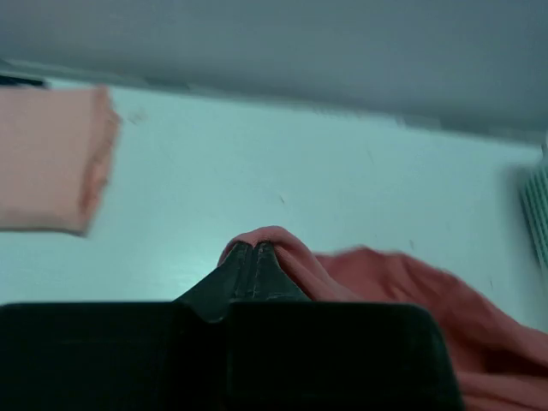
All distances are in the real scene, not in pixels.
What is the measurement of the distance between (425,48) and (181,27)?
0.349 meters

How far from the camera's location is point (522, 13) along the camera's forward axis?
417 mm

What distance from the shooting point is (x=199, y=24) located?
0.471 meters

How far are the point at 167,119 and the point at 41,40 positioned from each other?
0.740 ft

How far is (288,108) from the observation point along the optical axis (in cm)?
59.3

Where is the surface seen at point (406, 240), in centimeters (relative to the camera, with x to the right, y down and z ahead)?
(21.3, 4.8, 51.5)

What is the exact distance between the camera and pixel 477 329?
42.6cm

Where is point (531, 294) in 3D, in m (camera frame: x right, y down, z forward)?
(0.399, 0.129, 0.503)

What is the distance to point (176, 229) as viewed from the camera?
1.574ft

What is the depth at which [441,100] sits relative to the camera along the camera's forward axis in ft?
1.833

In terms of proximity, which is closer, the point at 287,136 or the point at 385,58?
the point at 385,58

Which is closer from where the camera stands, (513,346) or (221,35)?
(513,346)

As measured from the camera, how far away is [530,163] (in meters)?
0.607

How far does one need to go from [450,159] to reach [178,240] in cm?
48.1

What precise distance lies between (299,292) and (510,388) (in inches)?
17.64

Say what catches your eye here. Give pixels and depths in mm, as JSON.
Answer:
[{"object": "folded cloth", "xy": [51, 158], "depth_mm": 459}]

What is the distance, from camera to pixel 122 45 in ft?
1.698

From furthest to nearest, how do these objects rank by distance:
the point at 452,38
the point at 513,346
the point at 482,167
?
the point at 482,167
the point at 452,38
the point at 513,346
